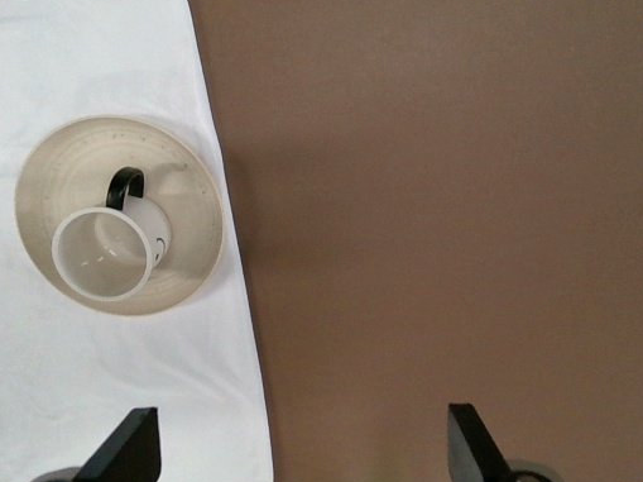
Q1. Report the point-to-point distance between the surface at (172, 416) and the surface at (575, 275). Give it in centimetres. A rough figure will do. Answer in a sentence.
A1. It comes to 54 cm.

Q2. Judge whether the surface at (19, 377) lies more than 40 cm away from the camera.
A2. Yes

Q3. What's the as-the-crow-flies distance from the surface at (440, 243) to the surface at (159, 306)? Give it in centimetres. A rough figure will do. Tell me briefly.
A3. Estimated: 34 cm.

